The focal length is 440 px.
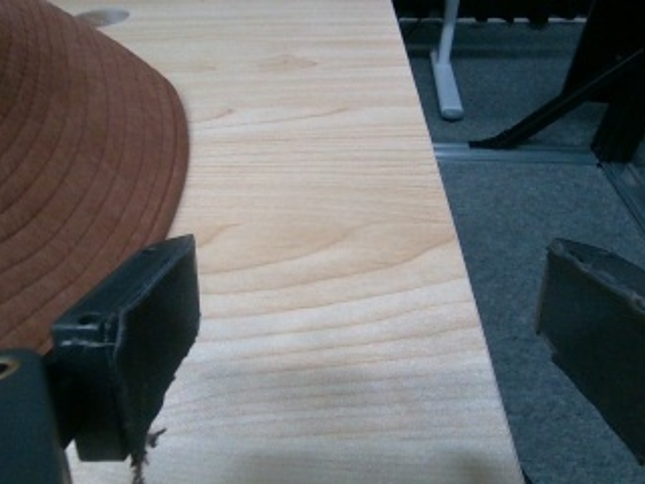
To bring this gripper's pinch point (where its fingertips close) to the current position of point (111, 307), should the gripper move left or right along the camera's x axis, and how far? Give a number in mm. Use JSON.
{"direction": "left", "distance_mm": 41}

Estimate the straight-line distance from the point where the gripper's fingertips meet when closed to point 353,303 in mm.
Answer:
42

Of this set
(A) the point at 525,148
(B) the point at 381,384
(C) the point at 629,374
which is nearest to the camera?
(C) the point at 629,374

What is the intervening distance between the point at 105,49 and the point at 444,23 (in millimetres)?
1551

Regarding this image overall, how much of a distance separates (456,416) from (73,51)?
0.23m

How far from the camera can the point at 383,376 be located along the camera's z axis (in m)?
0.13

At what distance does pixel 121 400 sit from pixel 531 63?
195.8 cm

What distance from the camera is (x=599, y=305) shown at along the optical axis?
0.08 m

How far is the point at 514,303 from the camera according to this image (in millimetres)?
898

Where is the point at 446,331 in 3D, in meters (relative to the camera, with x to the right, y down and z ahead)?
(0.041, 0.029, 0.144)

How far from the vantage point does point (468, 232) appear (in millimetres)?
1044

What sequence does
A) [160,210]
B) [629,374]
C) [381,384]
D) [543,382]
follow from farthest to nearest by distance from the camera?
[543,382] → [160,210] → [381,384] → [629,374]

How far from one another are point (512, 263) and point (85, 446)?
101.8cm

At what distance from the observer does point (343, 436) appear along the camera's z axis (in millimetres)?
120

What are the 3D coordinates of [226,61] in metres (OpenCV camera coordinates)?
(-0.065, -0.123, 0.298)

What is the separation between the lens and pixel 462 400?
0.418ft

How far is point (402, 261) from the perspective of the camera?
0.545 feet

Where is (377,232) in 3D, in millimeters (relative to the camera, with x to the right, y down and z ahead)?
(22, -4, 177)

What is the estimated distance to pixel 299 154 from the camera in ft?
0.71

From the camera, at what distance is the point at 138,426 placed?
0.225 ft

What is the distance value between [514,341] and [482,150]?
2.134 feet

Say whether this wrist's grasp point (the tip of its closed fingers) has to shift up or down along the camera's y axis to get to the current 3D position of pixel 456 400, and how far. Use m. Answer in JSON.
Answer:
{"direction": "down", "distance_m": 0.040}

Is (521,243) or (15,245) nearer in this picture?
(15,245)

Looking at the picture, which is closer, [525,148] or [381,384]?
[381,384]

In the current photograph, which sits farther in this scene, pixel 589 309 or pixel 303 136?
pixel 303 136

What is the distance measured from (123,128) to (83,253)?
0.239 ft

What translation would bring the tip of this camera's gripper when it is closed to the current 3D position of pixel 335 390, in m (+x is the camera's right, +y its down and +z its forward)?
(-0.005, 0.037, 0.017)
